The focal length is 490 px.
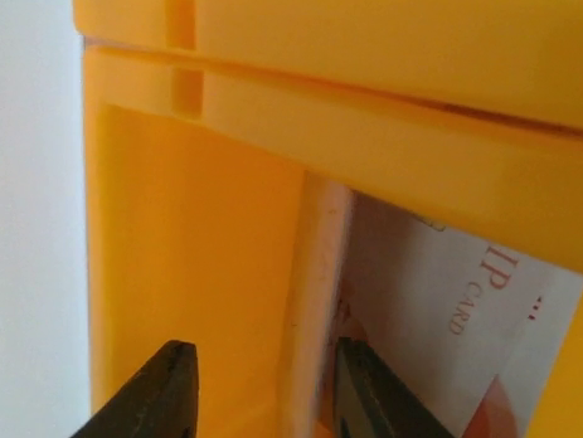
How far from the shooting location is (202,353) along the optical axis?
123 mm

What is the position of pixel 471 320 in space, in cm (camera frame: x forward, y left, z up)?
(11.1, -3.9, -2.2)

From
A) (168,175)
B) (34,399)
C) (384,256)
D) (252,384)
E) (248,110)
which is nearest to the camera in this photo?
(248,110)

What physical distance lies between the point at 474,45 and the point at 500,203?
0.045 feet

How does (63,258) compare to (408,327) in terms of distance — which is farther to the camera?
(63,258)

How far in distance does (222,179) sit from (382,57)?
2.62 inches

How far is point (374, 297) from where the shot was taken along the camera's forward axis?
12.5 centimetres

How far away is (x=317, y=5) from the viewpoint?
0.162ft

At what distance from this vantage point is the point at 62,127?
11.19 inches

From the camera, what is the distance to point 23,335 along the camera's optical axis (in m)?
0.32

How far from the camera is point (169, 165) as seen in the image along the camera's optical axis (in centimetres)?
9.8

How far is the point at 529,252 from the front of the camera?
0.04 m

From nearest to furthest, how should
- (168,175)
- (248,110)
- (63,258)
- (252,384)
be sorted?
(248,110), (168,175), (252,384), (63,258)

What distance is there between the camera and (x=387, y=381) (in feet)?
0.25

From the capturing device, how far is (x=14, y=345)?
0.31 m

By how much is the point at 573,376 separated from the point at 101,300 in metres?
0.10

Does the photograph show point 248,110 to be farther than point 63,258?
No

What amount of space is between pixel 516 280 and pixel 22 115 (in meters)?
0.27

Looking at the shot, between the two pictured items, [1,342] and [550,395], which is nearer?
[550,395]

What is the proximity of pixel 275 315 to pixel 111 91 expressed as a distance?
80 millimetres

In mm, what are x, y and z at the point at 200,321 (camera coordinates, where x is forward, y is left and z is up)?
(120, 22, -25)

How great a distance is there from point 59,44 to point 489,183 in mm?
284

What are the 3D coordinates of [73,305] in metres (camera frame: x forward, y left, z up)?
(0.334, 0.150, -0.059)
